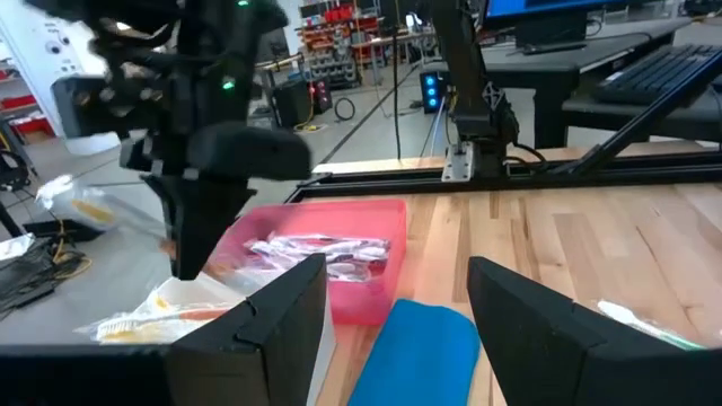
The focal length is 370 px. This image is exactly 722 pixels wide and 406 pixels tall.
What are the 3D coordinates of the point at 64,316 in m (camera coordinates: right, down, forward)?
(-1.675, 0.615, 2.023)

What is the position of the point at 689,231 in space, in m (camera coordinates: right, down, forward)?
(0.400, 0.031, 0.445)

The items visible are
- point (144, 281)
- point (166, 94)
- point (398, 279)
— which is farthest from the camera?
point (144, 281)

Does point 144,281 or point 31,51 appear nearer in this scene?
point 144,281

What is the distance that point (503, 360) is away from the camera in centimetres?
8.5

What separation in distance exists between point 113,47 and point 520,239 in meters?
0.476

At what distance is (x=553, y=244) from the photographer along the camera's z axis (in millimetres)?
473

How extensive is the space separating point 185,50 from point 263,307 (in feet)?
0.757

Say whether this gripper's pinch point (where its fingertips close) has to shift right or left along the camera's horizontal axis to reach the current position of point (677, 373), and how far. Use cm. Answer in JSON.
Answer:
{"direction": "right", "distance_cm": 2.7}

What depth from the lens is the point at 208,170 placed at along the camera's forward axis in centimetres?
18.3

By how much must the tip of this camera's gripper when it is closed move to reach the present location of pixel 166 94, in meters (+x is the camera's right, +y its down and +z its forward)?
(-0.134, -0.090, 0.119)

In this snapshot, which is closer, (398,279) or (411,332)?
(411,332)

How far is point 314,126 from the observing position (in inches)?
181.12

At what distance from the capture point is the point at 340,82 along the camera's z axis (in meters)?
5.396

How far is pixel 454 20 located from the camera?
47.3 cm

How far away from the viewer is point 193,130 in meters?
0.236

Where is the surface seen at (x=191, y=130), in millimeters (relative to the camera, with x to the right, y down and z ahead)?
(-112, -49, 235)

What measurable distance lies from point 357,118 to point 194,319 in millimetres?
4380

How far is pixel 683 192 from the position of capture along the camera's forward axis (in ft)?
1.706

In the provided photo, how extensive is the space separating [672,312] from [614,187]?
272 millimetres

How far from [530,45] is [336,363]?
38.03 inches

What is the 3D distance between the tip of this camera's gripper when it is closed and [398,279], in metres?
0.366

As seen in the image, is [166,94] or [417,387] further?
[417,387]

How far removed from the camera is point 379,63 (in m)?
5.394

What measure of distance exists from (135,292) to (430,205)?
2.130 meters

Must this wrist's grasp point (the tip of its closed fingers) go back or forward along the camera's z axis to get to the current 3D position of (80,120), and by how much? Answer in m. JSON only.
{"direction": "forward", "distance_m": 0.083}

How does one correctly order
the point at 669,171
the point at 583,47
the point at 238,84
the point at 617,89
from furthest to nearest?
1. the point at 583,47
2. the point at 617,89
3. the point at 669,171
4. the point at 238,84
